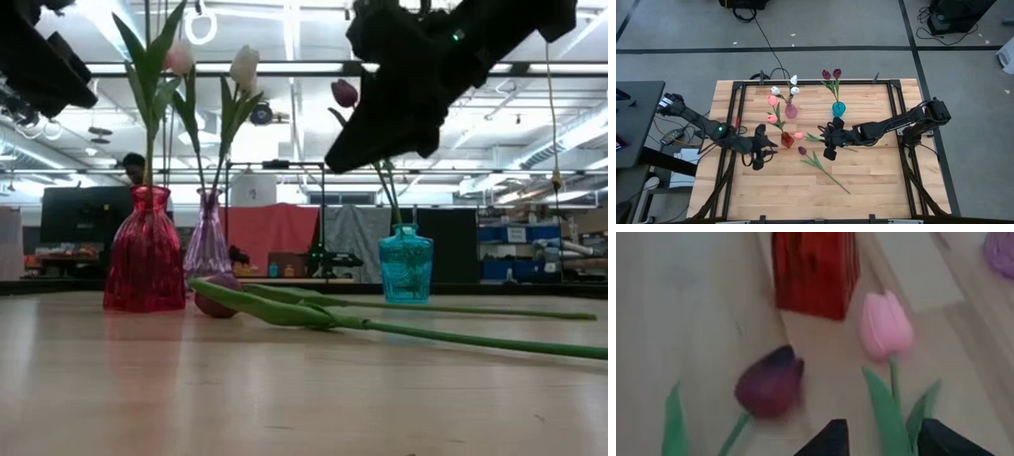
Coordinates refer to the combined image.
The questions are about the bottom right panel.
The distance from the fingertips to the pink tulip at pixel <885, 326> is 151 millimeters.
